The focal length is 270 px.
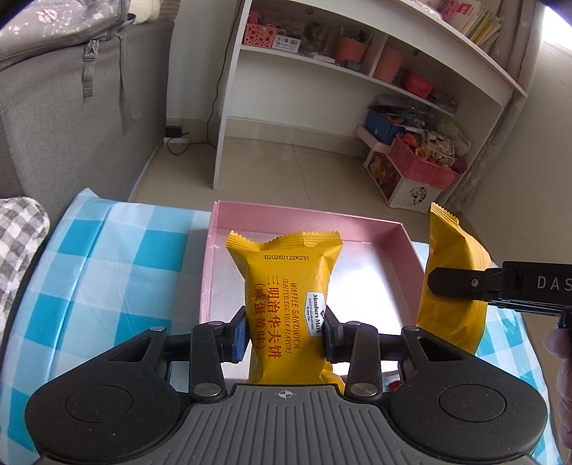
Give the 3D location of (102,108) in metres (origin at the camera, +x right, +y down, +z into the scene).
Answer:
(-0.359, -0.271, 0.378)

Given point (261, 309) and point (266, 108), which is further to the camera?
point (266, 108)

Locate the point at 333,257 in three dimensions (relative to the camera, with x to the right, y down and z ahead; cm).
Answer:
(2.5, 0.5, 14.3)

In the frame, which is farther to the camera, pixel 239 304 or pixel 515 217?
pixel 515 217

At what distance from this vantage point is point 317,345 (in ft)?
0.380

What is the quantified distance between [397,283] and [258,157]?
87.2 cm

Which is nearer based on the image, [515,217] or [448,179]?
[515,217]

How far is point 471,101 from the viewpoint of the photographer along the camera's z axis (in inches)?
31.87

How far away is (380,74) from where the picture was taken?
0.809 metres

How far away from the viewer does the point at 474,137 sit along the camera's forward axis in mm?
832

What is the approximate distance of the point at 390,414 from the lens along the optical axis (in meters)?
0.050

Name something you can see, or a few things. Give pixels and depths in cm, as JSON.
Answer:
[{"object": "open pink box", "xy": [404, 246], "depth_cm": 33.5}, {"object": "yellow waffle-sandwich packet", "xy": [286, 286], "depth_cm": 12.8}, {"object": "blue-and-white checked cloth", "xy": [118, 258], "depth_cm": 25.4}]

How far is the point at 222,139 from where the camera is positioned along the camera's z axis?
72.2cm

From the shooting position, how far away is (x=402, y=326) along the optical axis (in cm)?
29.1

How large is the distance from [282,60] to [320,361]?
111.1 cm

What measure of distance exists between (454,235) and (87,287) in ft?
1.098

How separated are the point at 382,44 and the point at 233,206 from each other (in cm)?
88.5

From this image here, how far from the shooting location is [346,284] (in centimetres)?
31.3
